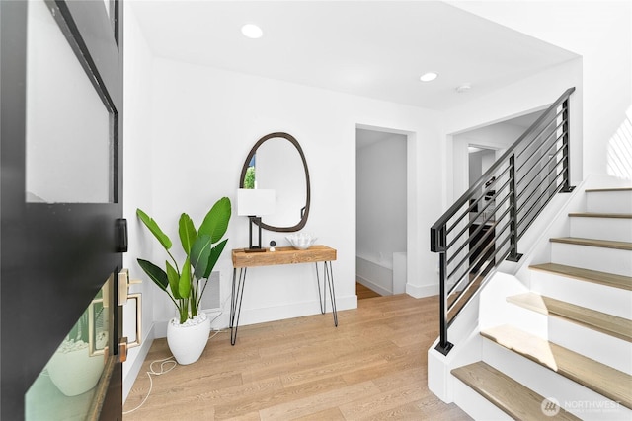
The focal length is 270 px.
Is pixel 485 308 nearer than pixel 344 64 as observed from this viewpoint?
Yes

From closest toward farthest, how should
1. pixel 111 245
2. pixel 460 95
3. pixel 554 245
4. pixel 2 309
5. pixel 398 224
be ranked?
pixel 2 309 → pixel 111 245 → pixel 554 245 → pixel 460 95 → pixel 398 224

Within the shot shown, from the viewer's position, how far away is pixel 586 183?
7.22 feet

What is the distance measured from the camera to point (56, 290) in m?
0.36

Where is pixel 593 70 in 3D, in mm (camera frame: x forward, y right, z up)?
(2350, 2409, 1215)

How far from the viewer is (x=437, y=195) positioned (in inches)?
145

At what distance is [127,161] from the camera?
1.75m

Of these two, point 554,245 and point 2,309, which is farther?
point 554,245

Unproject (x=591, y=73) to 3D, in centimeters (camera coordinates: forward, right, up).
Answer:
(235, 239, 119)

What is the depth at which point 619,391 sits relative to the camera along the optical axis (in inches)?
43.8

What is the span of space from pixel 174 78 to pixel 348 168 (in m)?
1.94

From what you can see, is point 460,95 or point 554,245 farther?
point 460,95

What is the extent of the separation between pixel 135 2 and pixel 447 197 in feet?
12.3

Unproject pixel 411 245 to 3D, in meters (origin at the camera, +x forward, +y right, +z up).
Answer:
(3.70, 1.30, -0.47)

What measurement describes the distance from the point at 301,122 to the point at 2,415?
295 cm

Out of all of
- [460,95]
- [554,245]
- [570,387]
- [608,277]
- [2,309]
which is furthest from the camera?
[460,95]

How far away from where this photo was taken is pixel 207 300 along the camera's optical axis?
2.55 metres

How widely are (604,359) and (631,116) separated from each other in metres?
2.12

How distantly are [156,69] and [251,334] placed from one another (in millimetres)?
2560

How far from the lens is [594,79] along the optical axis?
2348 mm

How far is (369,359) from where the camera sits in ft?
6.83

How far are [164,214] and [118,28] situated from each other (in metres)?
1.98

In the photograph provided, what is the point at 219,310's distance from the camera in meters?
2.61
